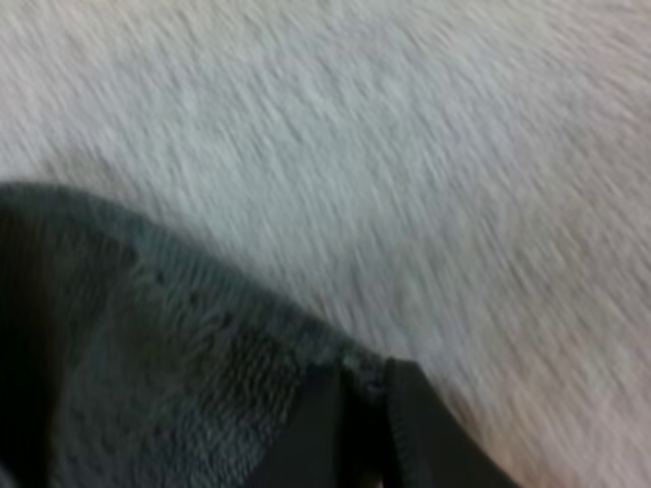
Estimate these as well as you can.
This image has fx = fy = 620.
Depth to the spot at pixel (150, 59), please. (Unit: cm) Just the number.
13.0
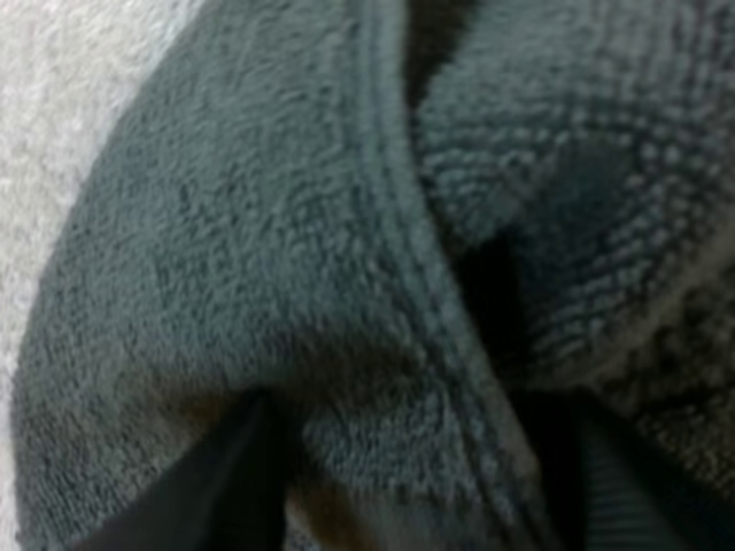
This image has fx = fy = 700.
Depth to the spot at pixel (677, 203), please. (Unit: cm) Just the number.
10.9
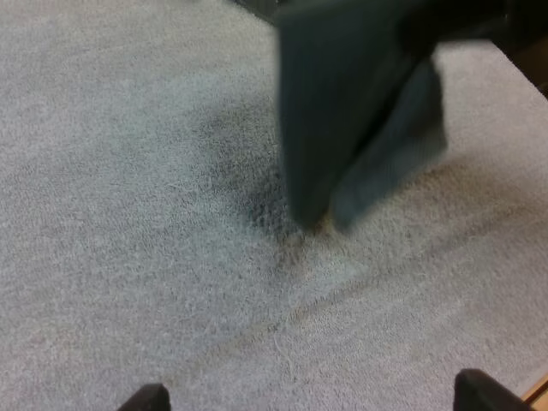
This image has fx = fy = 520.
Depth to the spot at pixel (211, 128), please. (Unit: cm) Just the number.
45.2
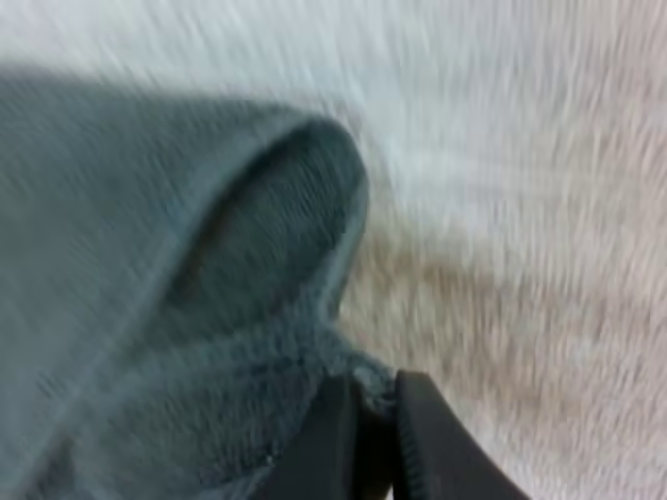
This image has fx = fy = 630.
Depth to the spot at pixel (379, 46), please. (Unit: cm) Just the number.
17.8
